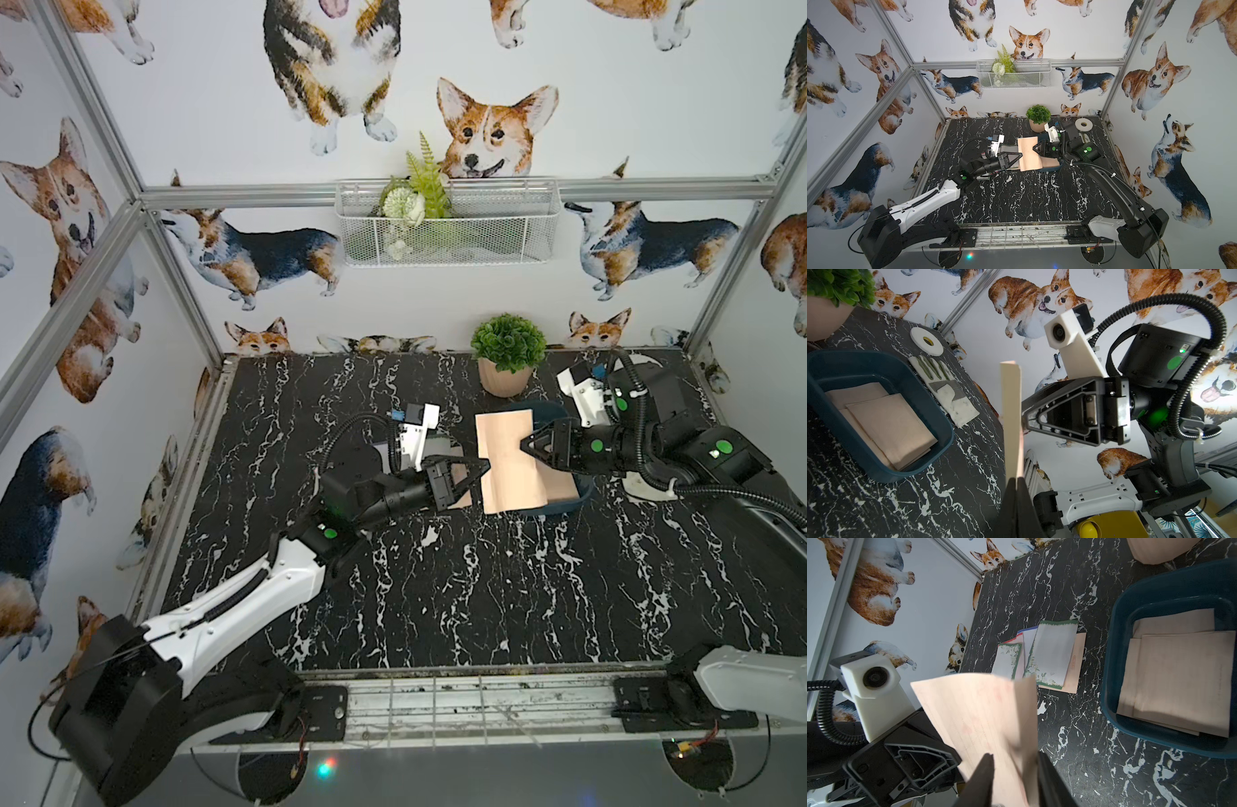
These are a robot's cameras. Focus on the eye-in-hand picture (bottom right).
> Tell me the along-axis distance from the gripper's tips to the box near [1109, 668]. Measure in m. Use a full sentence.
Counting only the direction the gripper points, the box near [1109, 668] is ahead of the jaw tips by 0.183 m.
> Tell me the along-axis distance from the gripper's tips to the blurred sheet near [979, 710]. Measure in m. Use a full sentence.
Counting only the direction the gripper points, the blurred sheet near [979, 710] is ahead of the jaw tips by 0.019 m.
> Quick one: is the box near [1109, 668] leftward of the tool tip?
no
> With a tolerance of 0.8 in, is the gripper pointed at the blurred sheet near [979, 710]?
no
